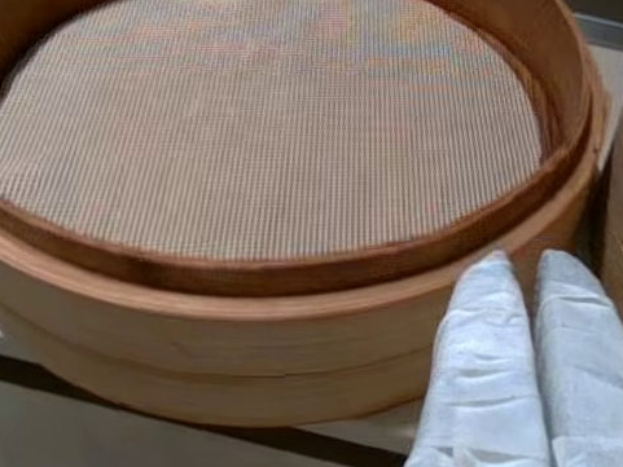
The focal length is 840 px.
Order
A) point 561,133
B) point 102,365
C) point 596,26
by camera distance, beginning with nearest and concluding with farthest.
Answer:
point 102,365, point 561,133, point 596,26

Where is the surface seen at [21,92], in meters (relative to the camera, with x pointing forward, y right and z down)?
(0.398, -0.124, -0.061)

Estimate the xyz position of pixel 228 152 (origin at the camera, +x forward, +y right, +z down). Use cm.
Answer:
(37.5, -3.4, -3.4)

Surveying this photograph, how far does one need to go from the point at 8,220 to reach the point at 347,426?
0.135 metres

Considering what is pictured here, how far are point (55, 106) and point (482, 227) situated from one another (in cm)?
20.9

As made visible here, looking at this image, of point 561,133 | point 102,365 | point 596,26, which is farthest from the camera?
point 596,26

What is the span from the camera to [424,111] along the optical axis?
391mm

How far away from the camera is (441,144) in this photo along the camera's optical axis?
0.376m

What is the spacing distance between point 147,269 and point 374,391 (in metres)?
0.091

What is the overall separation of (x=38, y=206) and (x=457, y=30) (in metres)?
0.219

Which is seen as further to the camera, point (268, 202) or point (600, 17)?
point (600, 17)

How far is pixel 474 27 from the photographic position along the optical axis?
1.418ft

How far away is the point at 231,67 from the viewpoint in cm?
41.2

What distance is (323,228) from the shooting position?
344mm

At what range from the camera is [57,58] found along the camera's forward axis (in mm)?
415

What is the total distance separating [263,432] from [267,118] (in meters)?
0.141

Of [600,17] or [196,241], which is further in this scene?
[600,17]

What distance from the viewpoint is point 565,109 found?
1.217 feet

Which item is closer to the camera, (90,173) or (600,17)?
(90,173)

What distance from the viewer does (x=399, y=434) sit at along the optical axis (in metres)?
0.305

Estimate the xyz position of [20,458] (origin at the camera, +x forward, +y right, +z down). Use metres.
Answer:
(0.426, -0.139, 0.110)

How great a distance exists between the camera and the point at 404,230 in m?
0.342

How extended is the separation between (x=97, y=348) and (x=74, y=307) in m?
0.021
